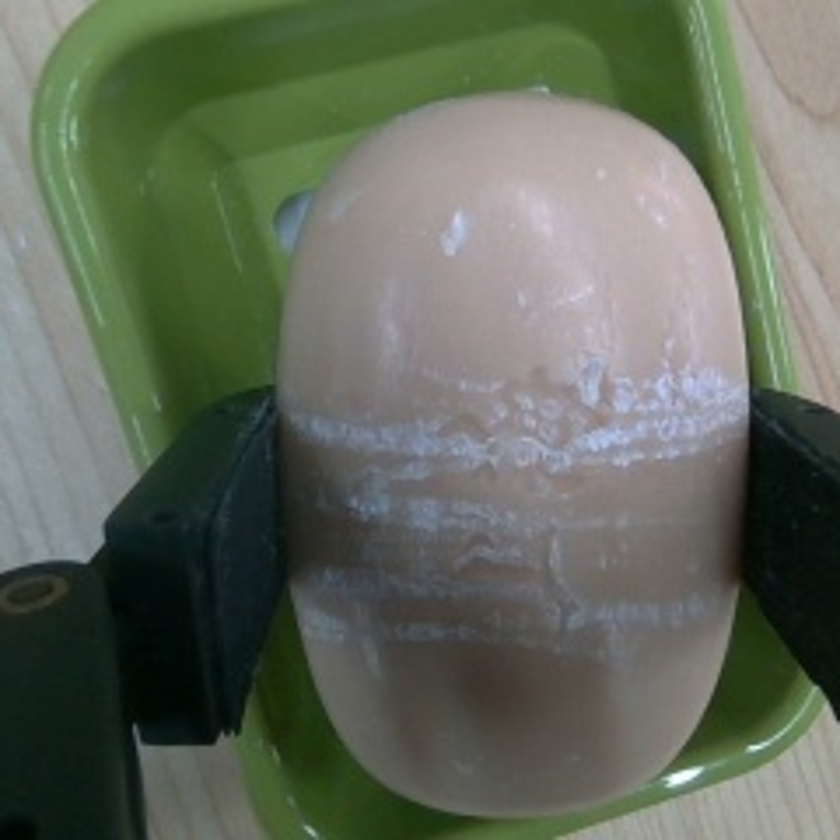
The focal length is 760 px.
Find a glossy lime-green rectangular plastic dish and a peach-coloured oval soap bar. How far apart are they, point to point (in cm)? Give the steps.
Glossy lime-green rectangular plastic dish: pixel (208, 96), depth ≈ 11.3 cm
Peach-coloured oval soap bar: pixel (512, 365), depth ≈ 7.1 cm
Gap in the image plane ≈ 6.1 cm
Depth gap = 11.3 - 7.1 = 4.2 cm
Total distance = √(gap in the image plane² + depth gap²) = √(6.1² + 4.2²) = 7.4 cm
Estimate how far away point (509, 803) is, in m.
0.082
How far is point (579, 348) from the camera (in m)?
0.071
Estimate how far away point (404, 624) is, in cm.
7.7
